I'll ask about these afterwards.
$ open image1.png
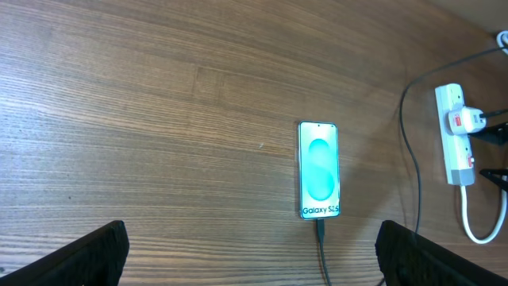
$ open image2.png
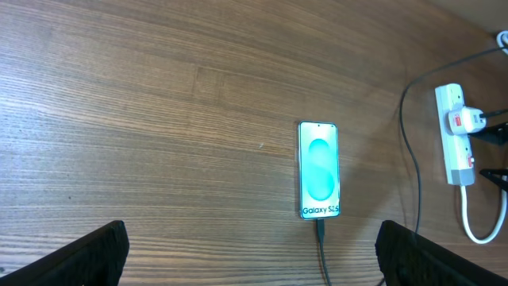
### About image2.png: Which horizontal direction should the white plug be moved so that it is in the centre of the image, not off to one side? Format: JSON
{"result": "left"}

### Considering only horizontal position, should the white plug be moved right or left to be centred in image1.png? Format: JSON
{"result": "left"}

